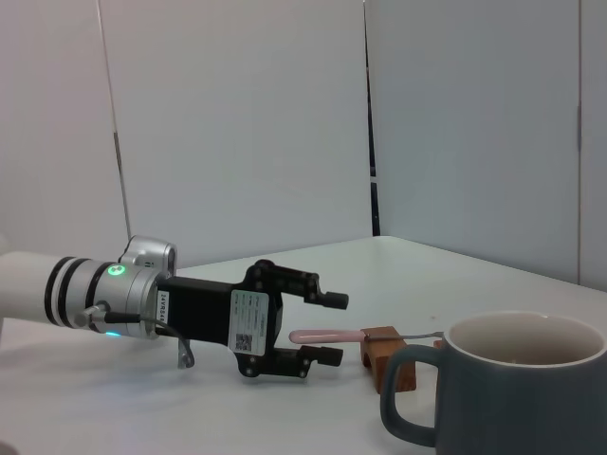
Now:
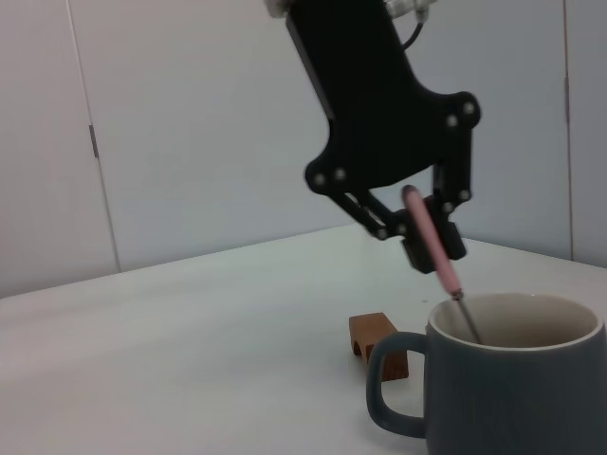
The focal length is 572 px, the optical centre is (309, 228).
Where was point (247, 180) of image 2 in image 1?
[261, 191]
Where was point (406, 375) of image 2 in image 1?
[413, 388]
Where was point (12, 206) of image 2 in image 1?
[34, 206]
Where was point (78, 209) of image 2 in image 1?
[97, 212]
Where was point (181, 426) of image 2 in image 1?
[198, 426]
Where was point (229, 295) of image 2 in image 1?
hidden
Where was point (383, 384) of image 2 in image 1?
[396, 395]
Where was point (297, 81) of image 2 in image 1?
[315, 97]
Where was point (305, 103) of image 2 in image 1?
[322, 118]
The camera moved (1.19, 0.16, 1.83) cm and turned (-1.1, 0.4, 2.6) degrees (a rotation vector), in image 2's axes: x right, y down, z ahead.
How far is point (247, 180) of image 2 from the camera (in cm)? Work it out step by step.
Same point in image 1: (261, 191)
Lens distortion: small
Without the rotation = (261, 191) rotated by (1.1, -0.4, -2.6) degrees = (255, 182)
Shift in x = 255 - 247 = 8 px, too small to triangulate
Depth ≈ 88.3 cm
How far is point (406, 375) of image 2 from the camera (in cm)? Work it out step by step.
Same point in image 1: (413, 388)
Lens distortion: small
Without the rotation = (413, 388) rotated by (1.1, -0.4, -2.6) degrees = (415, 371)
Shift in x = 415 - 406 = 9 px, too small to triangulate
Depth ≈ 42.0 cm
